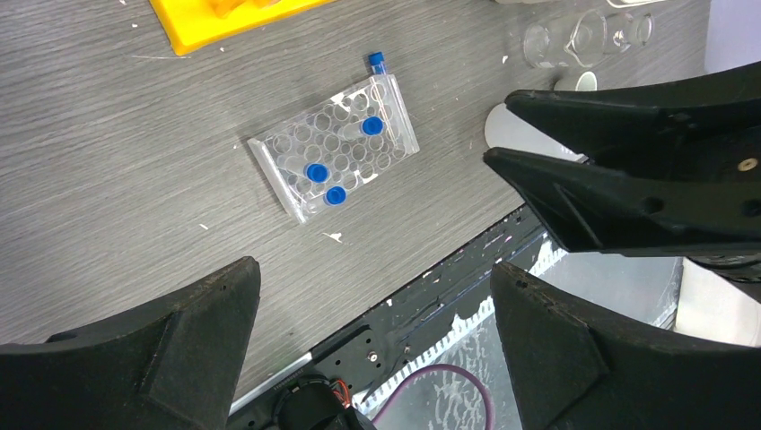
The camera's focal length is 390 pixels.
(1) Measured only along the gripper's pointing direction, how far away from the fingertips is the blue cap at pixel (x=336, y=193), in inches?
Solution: 4.4 inches
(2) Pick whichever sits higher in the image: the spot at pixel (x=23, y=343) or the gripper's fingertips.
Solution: the gripper's fingertips
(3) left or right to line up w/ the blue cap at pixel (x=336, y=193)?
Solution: left
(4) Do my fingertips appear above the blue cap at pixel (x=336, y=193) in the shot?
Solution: no
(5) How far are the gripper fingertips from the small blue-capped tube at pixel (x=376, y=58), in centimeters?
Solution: 25.5 centimeters
